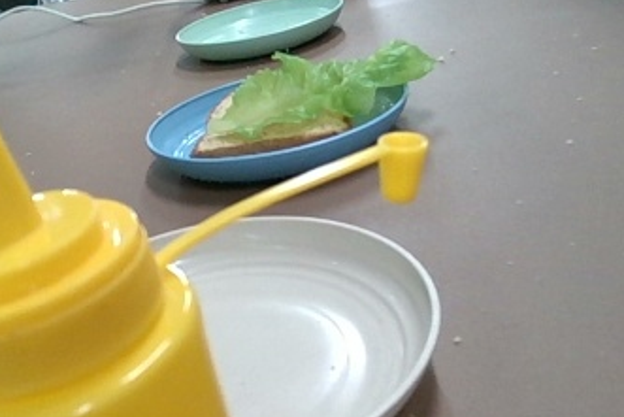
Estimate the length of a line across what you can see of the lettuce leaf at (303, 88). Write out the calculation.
Real span ≈ 14.8 cm
Edge pixels: (231, 101), (432, 67)
Apparent span = sqrt((432 - 231)^2 + (101 - 67)^2) = 204 px
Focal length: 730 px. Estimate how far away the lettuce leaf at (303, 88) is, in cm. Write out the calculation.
Depth = focal length * real span / apparent span = 730 * 14.8 / 204 = 53.0 cm
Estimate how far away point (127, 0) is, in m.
1.37
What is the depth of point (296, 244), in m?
0.38
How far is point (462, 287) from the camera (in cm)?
33.9
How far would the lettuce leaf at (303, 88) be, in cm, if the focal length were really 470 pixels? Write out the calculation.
Depth = focal length * real span / apparent span = 470 * 14.8 / 204 = 34.1 cm
